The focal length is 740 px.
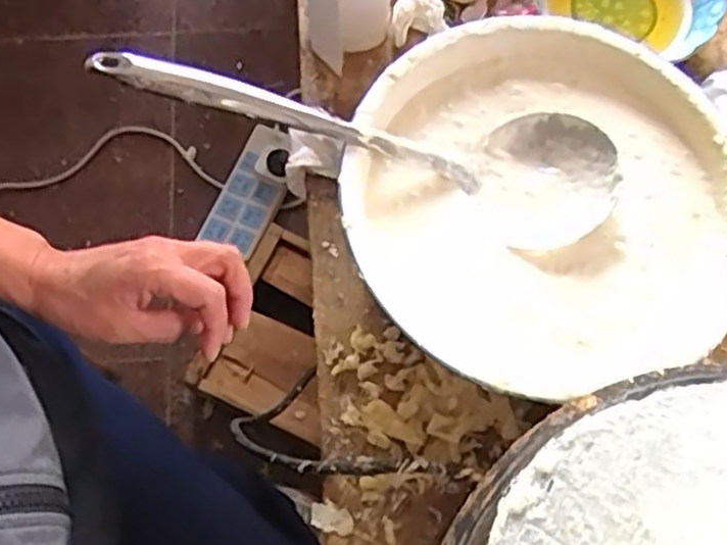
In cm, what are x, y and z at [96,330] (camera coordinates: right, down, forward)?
(-15.2, 3.3, 41.8)

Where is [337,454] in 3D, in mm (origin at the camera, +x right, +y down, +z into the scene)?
(-20, 137, 558)

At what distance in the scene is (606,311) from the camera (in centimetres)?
52.3

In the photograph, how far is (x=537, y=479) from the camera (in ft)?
1.358

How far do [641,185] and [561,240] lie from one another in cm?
8.5

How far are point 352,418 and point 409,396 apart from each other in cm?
4.7

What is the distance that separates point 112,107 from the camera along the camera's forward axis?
1.167 metres

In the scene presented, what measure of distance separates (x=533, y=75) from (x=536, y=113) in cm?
5.3

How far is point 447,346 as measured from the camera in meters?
0.484

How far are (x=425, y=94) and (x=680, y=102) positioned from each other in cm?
19.0

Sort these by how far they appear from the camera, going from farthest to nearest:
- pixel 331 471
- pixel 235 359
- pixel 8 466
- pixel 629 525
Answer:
pixel 235 359, pixel 331 471, pixel 629 525, pixel 8 466

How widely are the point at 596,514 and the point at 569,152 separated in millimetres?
275

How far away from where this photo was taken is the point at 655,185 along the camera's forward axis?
0.564 m

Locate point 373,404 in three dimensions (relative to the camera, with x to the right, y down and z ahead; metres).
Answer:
(0.007, 0.099, 0.558)

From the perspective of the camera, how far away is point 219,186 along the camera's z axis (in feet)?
3.729

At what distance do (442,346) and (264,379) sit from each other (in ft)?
1.668

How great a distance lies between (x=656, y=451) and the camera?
1.381 feet

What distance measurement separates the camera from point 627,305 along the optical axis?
522 millimetres

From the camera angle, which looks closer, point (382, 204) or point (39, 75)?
point (382, 204)

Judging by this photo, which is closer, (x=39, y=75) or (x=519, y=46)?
(x=519, y=46)

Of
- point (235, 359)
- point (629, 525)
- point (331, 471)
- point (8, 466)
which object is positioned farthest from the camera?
point (235, 359)

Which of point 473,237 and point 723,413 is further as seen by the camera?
point 473,237

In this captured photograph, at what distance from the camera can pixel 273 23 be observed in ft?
4.133
